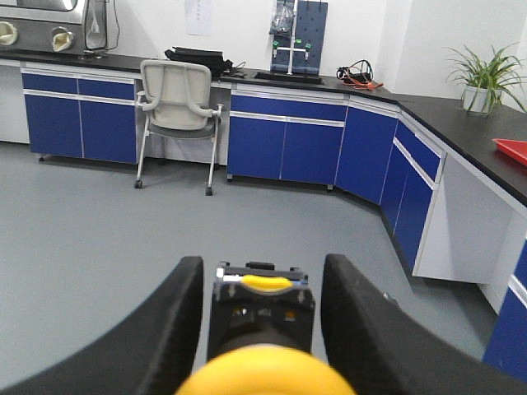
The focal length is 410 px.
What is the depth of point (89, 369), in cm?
6.5
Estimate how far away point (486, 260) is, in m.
1.853
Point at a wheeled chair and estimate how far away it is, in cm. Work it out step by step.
Pixel: (175, 90)
Endpoints: (144, 122), (218, 130)
Apparent size = √((218 - 144)² + (130 - 122)²) = 74 px
Physical size ≈ 49.8 cm
Distance = focal length × physical size / apparent size = 410 × 49.8 / 74 = 275.9 cm
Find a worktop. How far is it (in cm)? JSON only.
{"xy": [461, 123], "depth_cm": 192.1}
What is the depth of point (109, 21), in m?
3.309
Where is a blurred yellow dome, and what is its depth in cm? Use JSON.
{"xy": [263, 374], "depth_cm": 7.5}
